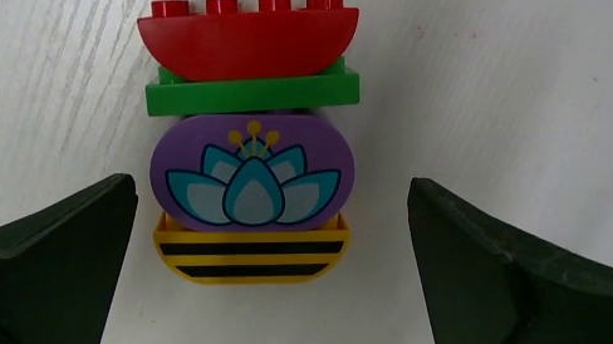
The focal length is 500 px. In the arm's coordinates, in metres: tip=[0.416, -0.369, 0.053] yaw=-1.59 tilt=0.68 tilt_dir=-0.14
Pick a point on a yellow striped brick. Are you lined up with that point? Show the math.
Yellow striped brick: pixel (253, 256)
Where the gripper would land if it went straight down: (268, 183)
Error right in the image ≈ -0.006 m
Error up in the image ≈ -0.025 m
Image right, in the arm's axes = (cos(yaw), sin(yaw)) = (cos(-1.59), sin(-1.59)) = (-0.019, -1.000)
Image up, in the arm's axes = (-sin(yaw), cos(yaw)) = (1.000, -0.019)
Move = error right · image right + error up · image up = -0.006 · (-0.019, -1.000) + (-0.025) · (1.000, -0.019) = (-0.025, 0.006) m
New position = tip + move = (0.416, -0.369) + (-0.025, 0.006) = (0.391, -0.363) m
Distance to move = √((-0.025)² + 0.006²) = 0.026 m
Lined up (within 0.02 m)? 0.026 ≥ 0.02, so no
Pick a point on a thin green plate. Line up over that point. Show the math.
Thin green plate: pixel (253, 93)
Where the gripper would land if it went straight down: (268, 183)
Error right in the image ≈ -0.005 m
Error up in the image ≈ 0.029 m
Image right, in the arm's axes = (cos(yaw), sin(yaw)) = (cos(-1.59), sin(-1.59)) = (-0.019, -1.000)
Image up, in the arm's axes = (-sin(yaw), cos(yaw)) = (1.000, -0.019)
Move = error right · image right + error up · image up = -0.005 · (-0.019, -1.000) + 0.029 · (1.000, -0.019) = (0.029, 0.004) m
New position = tip + move = (0.416, -0.369) + (0.029, 0.004) = (0.445, -0.365) m
Distance to move = √(0.029² + 0.004²) = 0.029 m
Already lined up (within 0.02 m)? 0.029 ≥ 0.02, so no
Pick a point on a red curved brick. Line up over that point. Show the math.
Red curved brick: pixel (248, 40)
Where the gripper would land if it went straight down: (268, 183)
Error right in the image ≈ -0.006 m
Error up in the image ≈ 0.044 m
Image right, in the arm's axes = (cos(yaw), sin(yaw)) = (cos(-1.59), sin(-1.59)) = (-0.019, -1.000)
Image up, in the arm's axes = (-sin(yaw), cos(yaw)) = (1.000, -0.019)
Move = error right · image right + error up · image up = -0.006 · (-0.019, -1.000) + 0.044 · (1.000, -0.019) = (0.044, 0.005) m
New position = tip + move = (0.416, -0.369) + (0.044, 0.005) = (0.460, -0.364) m
Distance to move = √(0.044² + 0.005²) = 0.044 m
Already lined up (within 0.02 m)? 0.044 ≥ 0.02, so no
